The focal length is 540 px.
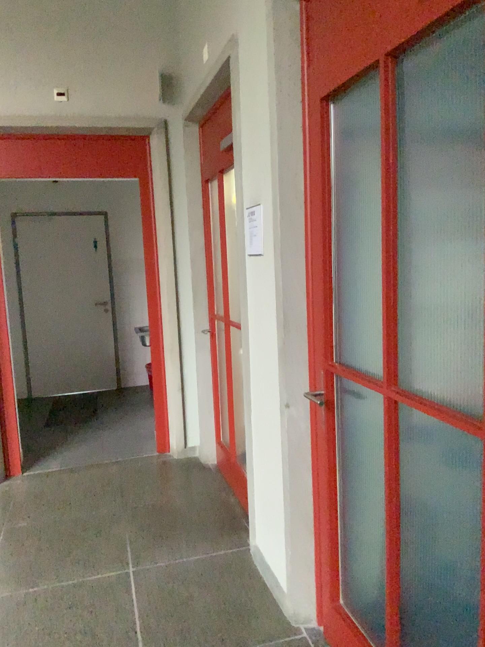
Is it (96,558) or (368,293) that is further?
(96,558)

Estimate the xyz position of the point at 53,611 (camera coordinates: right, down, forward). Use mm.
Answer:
(-806, 1263, 2295)

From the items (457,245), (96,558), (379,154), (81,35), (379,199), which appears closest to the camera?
(457,245)

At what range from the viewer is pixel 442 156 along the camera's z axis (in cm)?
124

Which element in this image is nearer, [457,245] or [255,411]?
[457,245]

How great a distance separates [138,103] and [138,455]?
8.37ft

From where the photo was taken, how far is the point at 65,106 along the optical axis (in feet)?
11.8

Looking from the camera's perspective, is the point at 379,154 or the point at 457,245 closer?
the point at 457,245

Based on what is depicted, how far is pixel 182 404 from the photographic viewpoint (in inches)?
160

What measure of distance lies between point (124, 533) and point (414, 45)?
264 cm

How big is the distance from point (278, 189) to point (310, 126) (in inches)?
12.6

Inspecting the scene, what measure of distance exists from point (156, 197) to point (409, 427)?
9.61 ft

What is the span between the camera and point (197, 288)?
379 centimetres

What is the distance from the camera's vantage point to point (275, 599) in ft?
7.58

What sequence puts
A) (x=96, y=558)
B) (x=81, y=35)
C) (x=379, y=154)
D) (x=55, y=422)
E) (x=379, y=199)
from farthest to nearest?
(x=55, y=422) → (x=81, y=35) → (x=96, y=558) → (x=379, y=199) → (x=379, y=154)

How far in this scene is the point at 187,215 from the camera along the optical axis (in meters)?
3.84

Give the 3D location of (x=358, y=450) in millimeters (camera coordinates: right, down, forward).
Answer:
(461, 524, 2107)

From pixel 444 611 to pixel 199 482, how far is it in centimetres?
237

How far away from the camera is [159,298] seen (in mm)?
3992

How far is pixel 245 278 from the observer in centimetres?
255

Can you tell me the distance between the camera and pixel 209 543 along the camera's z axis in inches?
109

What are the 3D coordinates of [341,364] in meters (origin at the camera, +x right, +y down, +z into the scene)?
(0.39, 0.18, 2.09)

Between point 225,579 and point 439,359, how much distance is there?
67.1 inches
